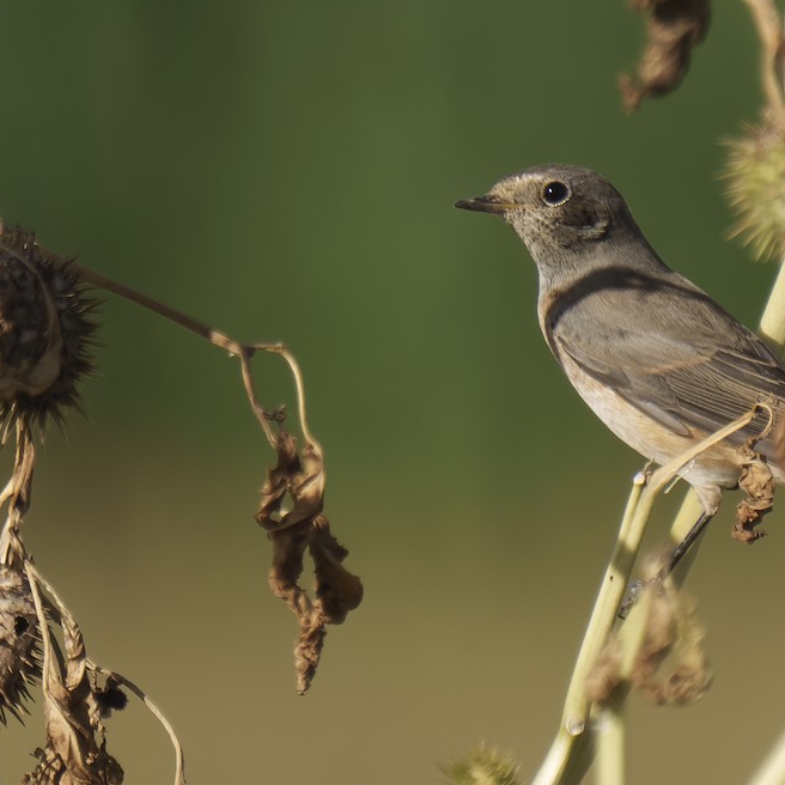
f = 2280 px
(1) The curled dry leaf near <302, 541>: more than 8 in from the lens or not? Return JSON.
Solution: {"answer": true}
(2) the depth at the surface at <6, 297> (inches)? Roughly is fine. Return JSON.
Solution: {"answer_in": 20}
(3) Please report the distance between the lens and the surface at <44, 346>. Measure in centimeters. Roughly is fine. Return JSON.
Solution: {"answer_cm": 50}
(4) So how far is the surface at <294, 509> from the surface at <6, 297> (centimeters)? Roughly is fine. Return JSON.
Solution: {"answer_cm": 8}
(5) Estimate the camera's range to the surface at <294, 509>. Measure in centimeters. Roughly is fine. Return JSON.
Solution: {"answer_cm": 51}
